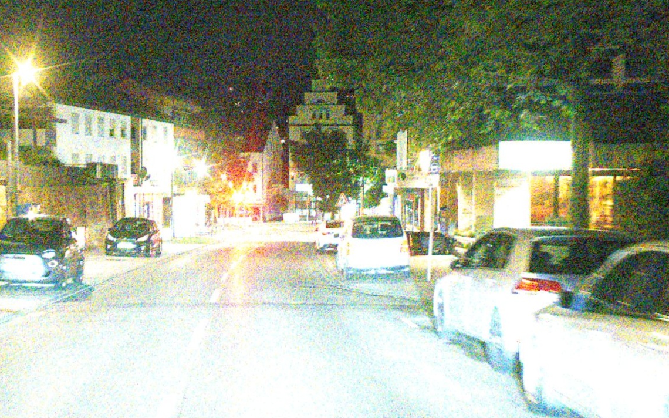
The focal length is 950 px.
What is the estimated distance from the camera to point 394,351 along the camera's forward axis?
11079 millimetres

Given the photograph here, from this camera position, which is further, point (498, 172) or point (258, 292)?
point (498, 172)

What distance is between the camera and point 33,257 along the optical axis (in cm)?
1920

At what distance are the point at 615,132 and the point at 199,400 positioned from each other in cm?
1872

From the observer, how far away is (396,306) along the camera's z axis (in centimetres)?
1684

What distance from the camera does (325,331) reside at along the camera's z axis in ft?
42.4

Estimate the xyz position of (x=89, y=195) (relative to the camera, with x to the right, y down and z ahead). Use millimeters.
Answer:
(-11547, -613, 44083)

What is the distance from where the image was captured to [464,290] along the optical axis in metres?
11.5

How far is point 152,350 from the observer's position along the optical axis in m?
10.9

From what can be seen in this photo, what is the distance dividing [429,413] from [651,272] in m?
2.32

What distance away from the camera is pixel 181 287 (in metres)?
20.8

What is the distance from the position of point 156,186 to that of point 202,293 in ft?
201

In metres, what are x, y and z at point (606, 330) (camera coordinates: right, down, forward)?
(1.76, 0.75, 6.27)

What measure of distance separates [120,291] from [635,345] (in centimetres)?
1596

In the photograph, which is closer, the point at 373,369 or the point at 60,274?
the point at 373,369

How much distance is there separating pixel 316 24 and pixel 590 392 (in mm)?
16437

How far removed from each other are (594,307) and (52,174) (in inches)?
1428

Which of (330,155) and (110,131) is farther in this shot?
(110,131)

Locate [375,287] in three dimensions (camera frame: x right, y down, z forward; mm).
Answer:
(919, 1705, 21667)

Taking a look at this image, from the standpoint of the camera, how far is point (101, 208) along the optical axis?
4679cm

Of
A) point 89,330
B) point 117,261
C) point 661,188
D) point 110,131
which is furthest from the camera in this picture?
point 110,131

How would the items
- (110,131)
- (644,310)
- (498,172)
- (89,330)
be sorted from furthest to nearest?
1. (110,131)
2. (498,172)
3. (89,330)
4. (644,310)

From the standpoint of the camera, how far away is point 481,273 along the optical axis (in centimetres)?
1072
